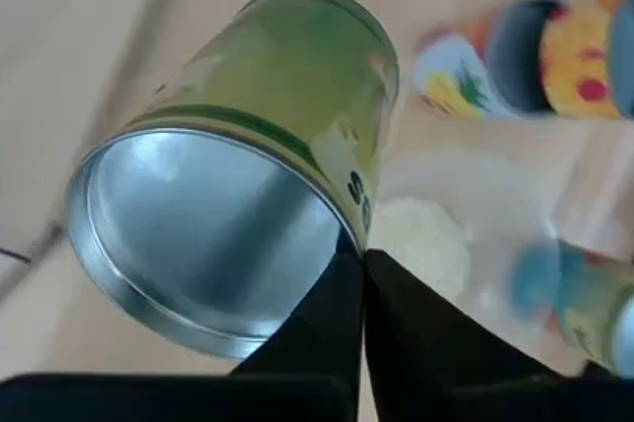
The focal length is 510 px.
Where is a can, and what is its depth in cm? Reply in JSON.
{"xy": [220, 199], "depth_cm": 11.8}
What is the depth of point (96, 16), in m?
0.237
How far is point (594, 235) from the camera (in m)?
0.388
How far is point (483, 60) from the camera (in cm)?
25.4
